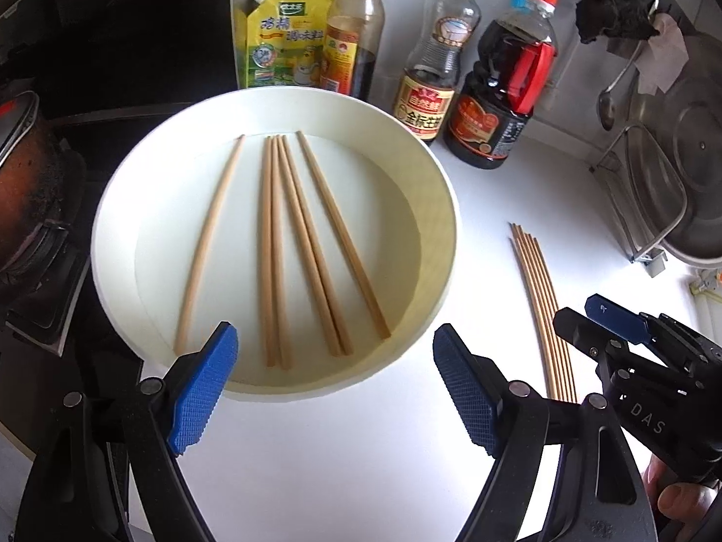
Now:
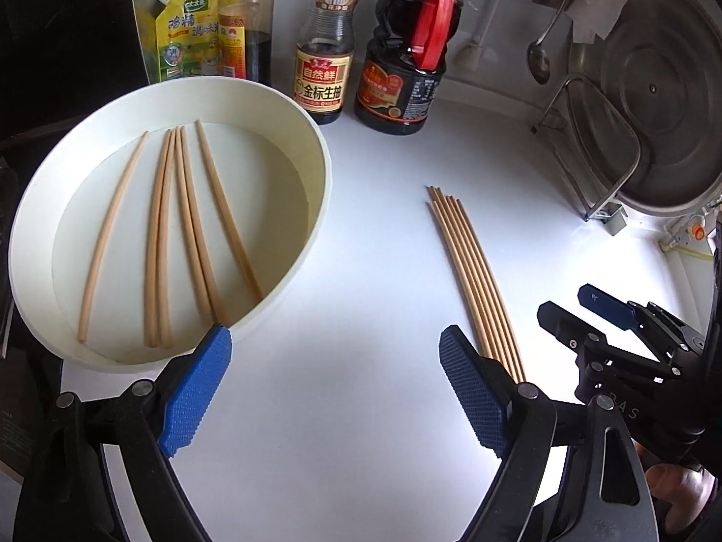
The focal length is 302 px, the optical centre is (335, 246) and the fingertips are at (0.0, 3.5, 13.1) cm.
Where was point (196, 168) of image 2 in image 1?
[305, 182]
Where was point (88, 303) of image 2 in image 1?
[187, 312]
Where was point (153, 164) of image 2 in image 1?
[255, 170]
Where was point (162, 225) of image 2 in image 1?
[276, 238]
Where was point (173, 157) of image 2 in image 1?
[278, 166]
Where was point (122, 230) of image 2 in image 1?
[225, 237]
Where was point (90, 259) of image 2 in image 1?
[189, 264]
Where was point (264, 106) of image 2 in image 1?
[376, 129]
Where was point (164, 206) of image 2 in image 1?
[275, 217]
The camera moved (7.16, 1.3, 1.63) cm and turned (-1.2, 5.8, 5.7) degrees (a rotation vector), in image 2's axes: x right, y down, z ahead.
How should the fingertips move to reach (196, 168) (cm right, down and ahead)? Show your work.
Match in image 1: (305, 182)
Lens distortion: too large to triangulate
Depth ≈ 26.7 cm
Right of the camera ≈ -13.6 cm
Down from the camera ≈ -7.6 cm
Offset = (right, down, depth) - fingertips = (-13.6, -7.6, 26.7) - (0.0, 3.5, 13.1) = (-13.6, -11.1, 13.6) cm
Between the fingers? no
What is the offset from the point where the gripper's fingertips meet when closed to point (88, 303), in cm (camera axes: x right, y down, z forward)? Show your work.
Match in image 1: (187, 312)
Lens distortion: too large to triangulate
Depth ≈ 18.1 cm
Right of the camera ≈ -20.2 cm
Down from the camera ≈ 4.7 cm
Offset = (right, down, depth) - fingertips = (-20.2, 4.7, 18.1) - (0.0, 3.5, 13.1) = (-20.2, 1.2, 5.0) cm
Between the fingers? no
